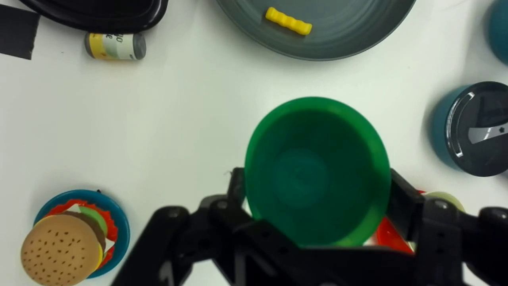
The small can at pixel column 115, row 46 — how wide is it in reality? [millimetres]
26 millimetres

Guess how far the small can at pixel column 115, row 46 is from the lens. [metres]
0.292 metres

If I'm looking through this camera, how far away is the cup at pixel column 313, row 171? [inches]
7.3 inches

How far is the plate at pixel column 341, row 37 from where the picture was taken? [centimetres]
33.8 centimetres

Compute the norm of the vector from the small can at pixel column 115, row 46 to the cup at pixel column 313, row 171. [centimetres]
23.7 centimetres

